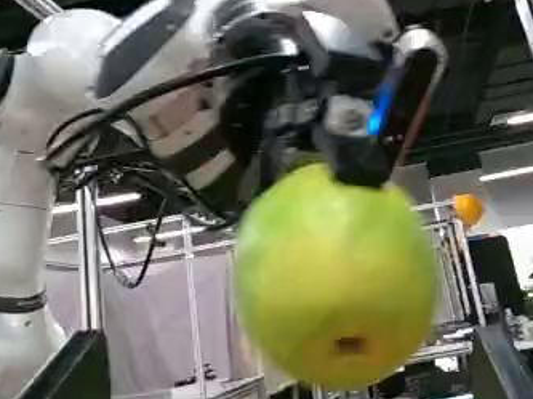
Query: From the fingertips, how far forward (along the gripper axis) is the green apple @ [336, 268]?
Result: 0.069 m
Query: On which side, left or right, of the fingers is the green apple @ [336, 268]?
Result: right
